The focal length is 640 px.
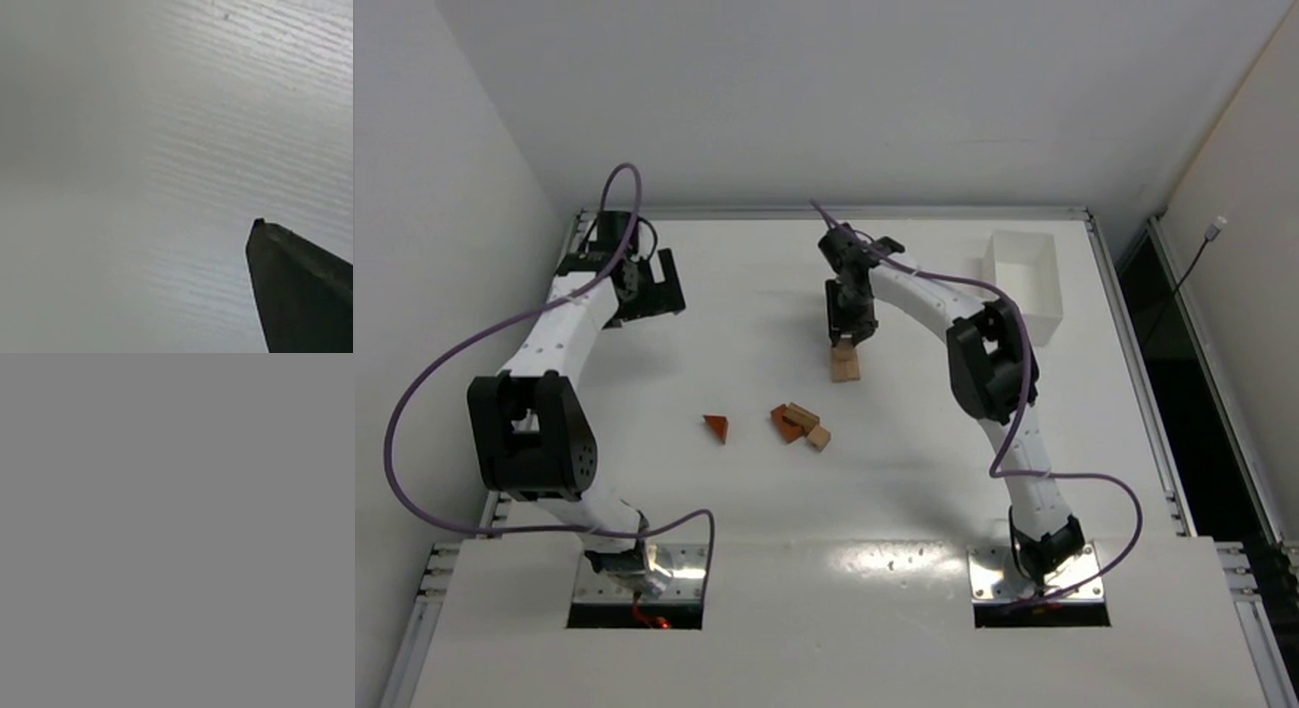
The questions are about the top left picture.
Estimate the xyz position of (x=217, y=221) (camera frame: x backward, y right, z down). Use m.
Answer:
(-0.300, 0.018, 0.021)

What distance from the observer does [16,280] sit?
0.973 feet

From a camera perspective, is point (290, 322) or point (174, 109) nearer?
point (290, 322)

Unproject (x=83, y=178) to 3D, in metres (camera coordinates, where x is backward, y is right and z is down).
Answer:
(-0.285, -0.042, 0.001)

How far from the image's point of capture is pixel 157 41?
0.884 ft

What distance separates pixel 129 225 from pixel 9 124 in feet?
0.236

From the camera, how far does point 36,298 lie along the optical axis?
0.987 feet

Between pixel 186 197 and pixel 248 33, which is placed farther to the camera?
pixel 186 197

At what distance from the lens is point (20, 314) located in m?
0.303

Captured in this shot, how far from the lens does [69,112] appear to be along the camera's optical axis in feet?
0.898

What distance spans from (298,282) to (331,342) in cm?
1.5

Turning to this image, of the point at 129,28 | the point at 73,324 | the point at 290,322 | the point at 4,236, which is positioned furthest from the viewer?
the point at 73,324

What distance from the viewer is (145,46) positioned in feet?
0.883

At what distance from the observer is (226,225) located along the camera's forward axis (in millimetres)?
301

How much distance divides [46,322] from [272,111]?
0.146 metres

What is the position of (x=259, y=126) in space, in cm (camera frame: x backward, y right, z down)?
(-28.8, 3.5, -2.2)

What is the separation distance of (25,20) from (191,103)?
0.079 m

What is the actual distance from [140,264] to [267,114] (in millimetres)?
90

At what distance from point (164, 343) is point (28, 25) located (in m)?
0.167

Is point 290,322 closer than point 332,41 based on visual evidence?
Yes

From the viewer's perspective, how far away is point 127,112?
0.910ft

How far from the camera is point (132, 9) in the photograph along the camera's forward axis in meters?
0.264

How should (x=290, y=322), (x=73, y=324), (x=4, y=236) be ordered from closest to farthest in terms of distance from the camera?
1. (x=290, y=322)
2. (x=4, y=236)
3. (x=73, y=324)
